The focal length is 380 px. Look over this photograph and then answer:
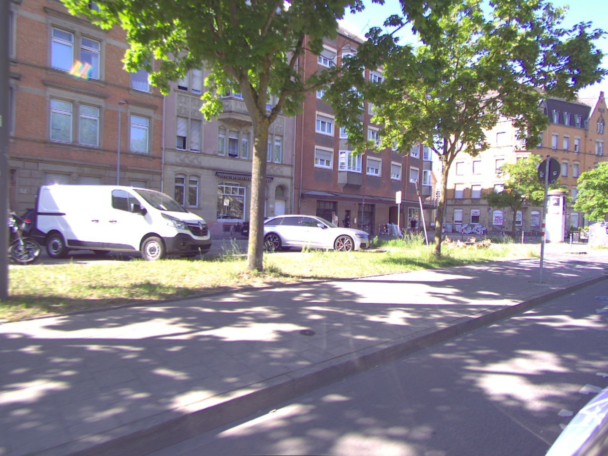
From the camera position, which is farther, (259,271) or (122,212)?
(122,212)

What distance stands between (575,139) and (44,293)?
65175 millimetres

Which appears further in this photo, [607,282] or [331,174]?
[331,174]

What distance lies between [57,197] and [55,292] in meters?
6.08

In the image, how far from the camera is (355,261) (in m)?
10.7

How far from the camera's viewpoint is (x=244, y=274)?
7293 mm

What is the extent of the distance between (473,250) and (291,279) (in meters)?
10.9

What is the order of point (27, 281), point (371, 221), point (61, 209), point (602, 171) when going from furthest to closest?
point (371, 221)
point (602, 171)
point (61, 209)
point (27, 281)

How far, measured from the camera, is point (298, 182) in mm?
29290

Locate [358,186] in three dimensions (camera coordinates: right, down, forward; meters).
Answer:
(4.84, -3.54, 33.75)

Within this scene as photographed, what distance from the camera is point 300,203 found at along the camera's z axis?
29487 millimetres

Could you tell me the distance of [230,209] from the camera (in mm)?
30939

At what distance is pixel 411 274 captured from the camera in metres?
9.05

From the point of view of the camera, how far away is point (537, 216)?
51762mm

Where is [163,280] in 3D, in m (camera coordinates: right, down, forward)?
(-2.52, 0.90, 6.67)

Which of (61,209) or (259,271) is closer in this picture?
(259,271)

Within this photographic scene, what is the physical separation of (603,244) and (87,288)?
31.4m

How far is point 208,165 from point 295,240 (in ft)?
40.6

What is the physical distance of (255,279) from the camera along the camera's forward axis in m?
7.02

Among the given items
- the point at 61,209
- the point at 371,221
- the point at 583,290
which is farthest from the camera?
the point at 371,221

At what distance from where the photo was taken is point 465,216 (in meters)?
55.5

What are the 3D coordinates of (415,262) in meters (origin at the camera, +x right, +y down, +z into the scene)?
(3.18, 0.95, 10.93)

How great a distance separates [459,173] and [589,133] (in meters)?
18.6
